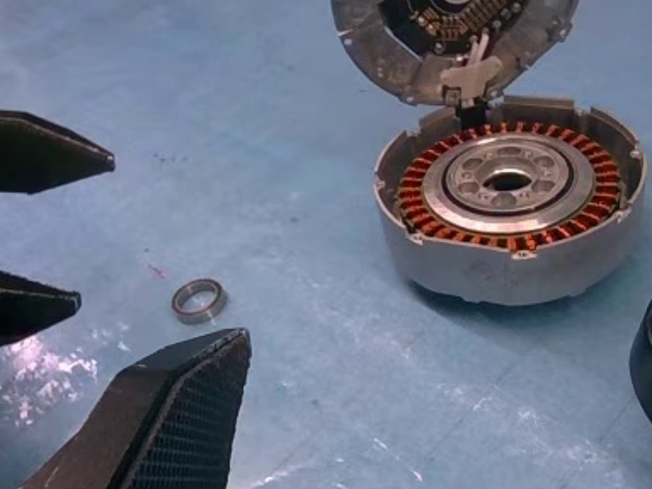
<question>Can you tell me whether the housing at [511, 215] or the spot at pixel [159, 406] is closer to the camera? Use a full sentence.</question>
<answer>The nearer to the camera, of the housing at [511, 215] and the spot at pixel [159, 406], is the spot at pixel [159, 406].</answer>
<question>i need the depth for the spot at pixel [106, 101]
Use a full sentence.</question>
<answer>From where the picture was taken, the spot at pixel [106, 101] is about 0.440m away.</answer>
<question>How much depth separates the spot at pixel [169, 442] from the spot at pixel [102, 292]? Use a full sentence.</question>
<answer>Compared with the spot at pixel [169, 442], the spot at pixel [102, 292] is farther from the lens by 0.219m.</answer>
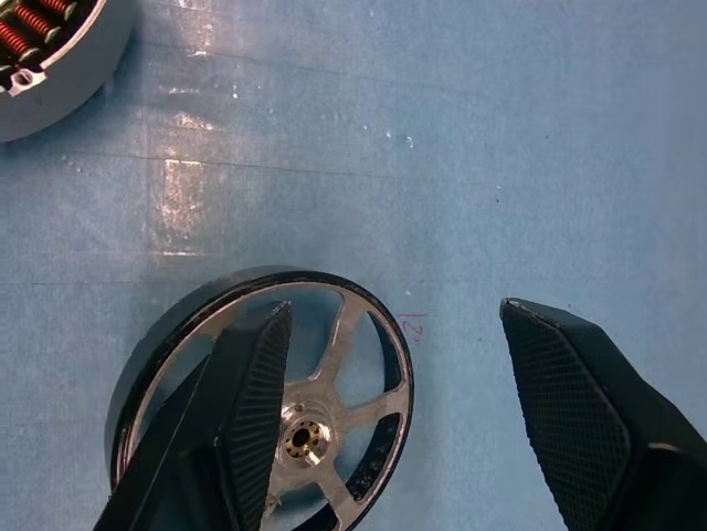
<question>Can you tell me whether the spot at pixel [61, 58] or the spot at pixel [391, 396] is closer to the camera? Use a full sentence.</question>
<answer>The nearer to the camera, of the spot at pixel [61, 58] and the spot at pixel [391, 396], is the spot at pixel [61, 58].</answer>
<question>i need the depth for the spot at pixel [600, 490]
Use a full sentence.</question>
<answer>From where the picture was taken, the spot at pixel [600, 490] is about 0.066m away.</answer>
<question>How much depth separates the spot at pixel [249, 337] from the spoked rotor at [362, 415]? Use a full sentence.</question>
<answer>Compared with the spot at pixel [249, 337], the spoked rotor at [362, 415] is farther from the lens by 0.065m.</answer>
